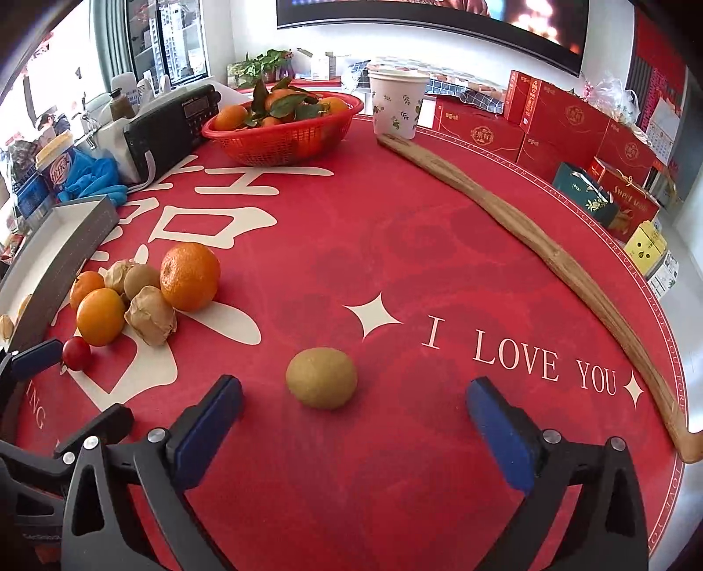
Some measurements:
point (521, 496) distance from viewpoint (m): 0.080
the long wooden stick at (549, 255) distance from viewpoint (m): 0.157
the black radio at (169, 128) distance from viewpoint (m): 0.225
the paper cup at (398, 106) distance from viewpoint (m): 0.239
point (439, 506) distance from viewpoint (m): 0.083
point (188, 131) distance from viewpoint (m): 0.258
